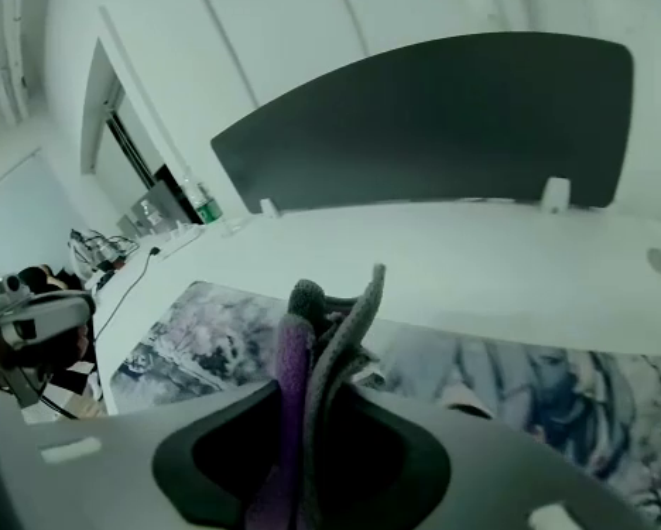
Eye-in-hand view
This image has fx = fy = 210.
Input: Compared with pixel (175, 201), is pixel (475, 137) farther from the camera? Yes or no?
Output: No
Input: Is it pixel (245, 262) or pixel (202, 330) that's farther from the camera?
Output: Pixel (245, 262)
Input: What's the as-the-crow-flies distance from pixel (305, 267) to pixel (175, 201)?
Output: 78.3 cm
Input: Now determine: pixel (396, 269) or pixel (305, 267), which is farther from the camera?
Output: Pixel (305, 267)
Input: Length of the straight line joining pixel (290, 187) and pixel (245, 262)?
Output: 19.9 cm
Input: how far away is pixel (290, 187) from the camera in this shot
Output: 47.3 cm
